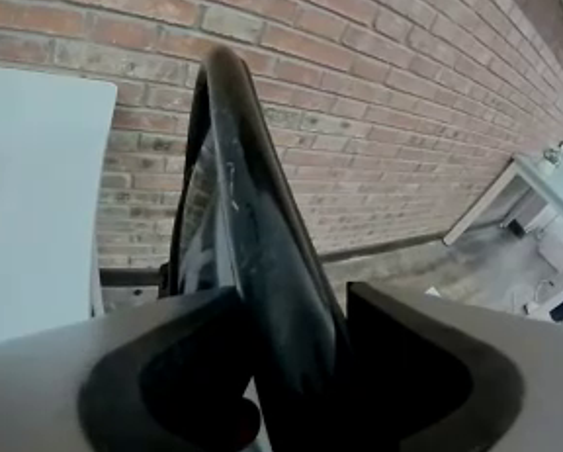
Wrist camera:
Tell me by how much the surface at (558, 87) is farther from the camera than the surface at (55, 300). Answer in a sentence.
Answer:
The surface at (558, 87) is more remote from the camera than the surface at (55, 300) by 80.9 cm.
In this picture, how far from the camera is the surface at (79, 145)? Answer in a sentence.
Answer:
By my estimate, the surface at (79, 145) is 35.2 cm from the camera.
Measure how far the surface at (309, 112) and the surface at (558, 87) are from each other. Answer in a sentence.
Answer:
A straight line from the surface at (309, 112) to the surface at (558, 87) would be 147.7 cm long.
Tell me how far it is between the surface at (86, 38) and the surface at (550, 271). Answer in a sentence.
Answer:
The 3D distance between the surface at (86, 38) and the surface at (550, 271) comes to 350.6 cm.
Is the surface at (413, 241) nearer to the point the photo was taken from than the surface at (309, 112)? Return a boolean.
Answer:
false
Calculate the distance from the surface at (413, 241) to the surface at (79, 145). Answer in a sentence.
Answer:
The actual distance between the surface at (413, 241) and the surface at (79, 145) is close to 172.0 cm.
the depth at the surface at (550, 271)? Tell me briefly.
Answer:
The surface at (550, 271) is at a depth of 225.5 cm.
Guess how far the surface at (86, 38) is from the lens. Answer in a sentence.
Answer:
Relative to the camera, the surface at (86, 38) sits at a depth of 38.1 cm.
